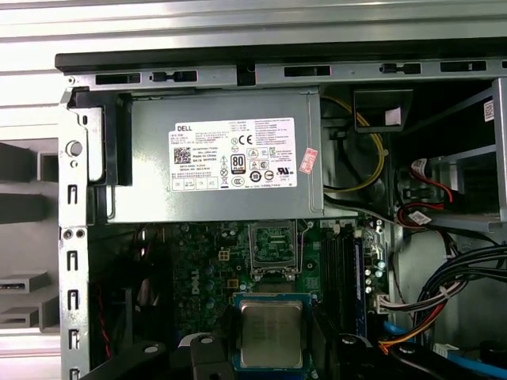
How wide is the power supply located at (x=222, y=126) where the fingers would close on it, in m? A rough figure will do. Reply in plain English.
The estimated width of the power supply located at (x=222, y=126) is 0.08 metres.
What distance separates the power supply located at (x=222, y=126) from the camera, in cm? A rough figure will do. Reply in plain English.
The camera is separated from the power supply located at (x=222, y=126) by 19 centimetres.
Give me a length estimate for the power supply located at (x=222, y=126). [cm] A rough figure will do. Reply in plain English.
The overall length of the power supply located at (x=222, y=126) works out to 11 centimetres.
